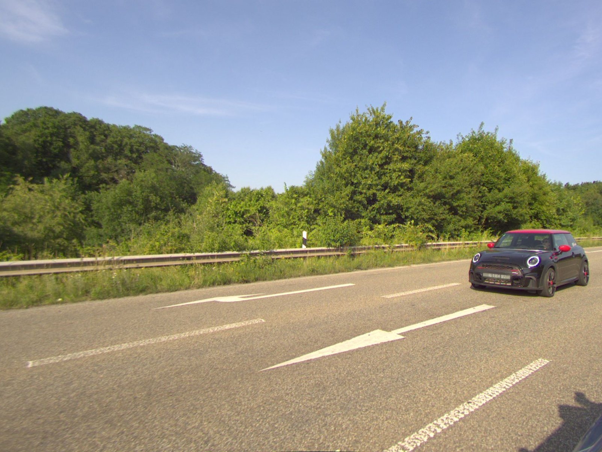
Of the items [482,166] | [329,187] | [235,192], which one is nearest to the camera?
[329,187]

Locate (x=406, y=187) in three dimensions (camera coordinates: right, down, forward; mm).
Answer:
(5902, -2085, 20441)

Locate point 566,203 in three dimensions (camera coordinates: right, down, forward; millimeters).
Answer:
(24287, -1955, 32963)

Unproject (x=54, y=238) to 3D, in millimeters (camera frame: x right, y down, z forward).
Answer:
(-26028, 1295, 41000)

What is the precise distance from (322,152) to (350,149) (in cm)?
376

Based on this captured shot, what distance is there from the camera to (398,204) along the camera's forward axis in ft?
65.6

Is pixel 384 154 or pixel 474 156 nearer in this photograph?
pixel 384 154

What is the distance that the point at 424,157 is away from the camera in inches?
878

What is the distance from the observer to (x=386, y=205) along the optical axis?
19.8m

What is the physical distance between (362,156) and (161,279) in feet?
48.3

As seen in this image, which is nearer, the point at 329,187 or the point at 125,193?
the point at 329,187

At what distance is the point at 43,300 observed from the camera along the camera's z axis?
294 inches

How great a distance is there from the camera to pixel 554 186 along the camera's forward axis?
33.4 meters

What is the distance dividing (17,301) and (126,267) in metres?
2.04

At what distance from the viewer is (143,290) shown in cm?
844

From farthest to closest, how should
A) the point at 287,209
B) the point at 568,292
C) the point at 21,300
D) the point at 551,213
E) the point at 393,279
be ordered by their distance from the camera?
the point at 551,213 > the point at 287,209 > the point at 393,279 > the point at 568,292 > the point at 21,300

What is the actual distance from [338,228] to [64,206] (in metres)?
40.3

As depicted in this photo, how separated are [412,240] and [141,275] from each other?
1122 centimetres

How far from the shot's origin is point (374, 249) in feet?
47.0

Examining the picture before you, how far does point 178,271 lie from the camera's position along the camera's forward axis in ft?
32.5

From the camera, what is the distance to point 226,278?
9776mm

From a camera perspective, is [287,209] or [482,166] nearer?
[287,209]

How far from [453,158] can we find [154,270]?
713 inches
